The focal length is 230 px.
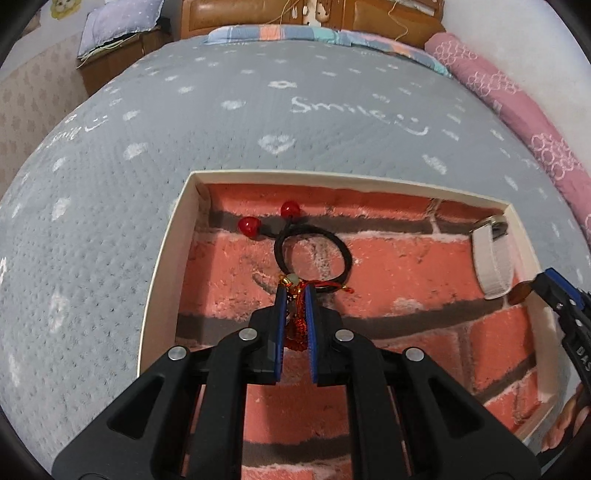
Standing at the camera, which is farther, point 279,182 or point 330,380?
point 279,182

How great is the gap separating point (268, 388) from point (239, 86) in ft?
1.456

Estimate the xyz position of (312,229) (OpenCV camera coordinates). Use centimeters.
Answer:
(1.2, -0.4, 16.5)

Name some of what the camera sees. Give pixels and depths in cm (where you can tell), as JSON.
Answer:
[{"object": "red tasselled charm", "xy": [296, 325], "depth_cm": 10.4}, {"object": "black hair tie", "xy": [314, 255]}, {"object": "shallow white box", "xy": [163, 259], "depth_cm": 11.3}]

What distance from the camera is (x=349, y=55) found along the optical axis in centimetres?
62.4

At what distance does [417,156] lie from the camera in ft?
0.832

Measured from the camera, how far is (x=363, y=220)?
0.587ft

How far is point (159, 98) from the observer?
0.324 m

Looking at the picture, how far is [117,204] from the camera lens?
0.175 meters

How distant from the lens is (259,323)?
85 millimetres

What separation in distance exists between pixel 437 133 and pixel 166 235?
0.414 metres

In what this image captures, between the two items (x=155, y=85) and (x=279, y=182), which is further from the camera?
(x=155, y=85)

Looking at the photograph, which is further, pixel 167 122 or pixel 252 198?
pixel 167 122

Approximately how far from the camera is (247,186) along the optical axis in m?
0.162

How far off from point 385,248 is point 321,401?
118 millimetres

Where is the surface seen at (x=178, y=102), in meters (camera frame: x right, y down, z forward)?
(-0.203, -0.231, 0.309)

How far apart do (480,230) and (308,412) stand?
19.3cm

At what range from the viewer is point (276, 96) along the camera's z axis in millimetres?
320
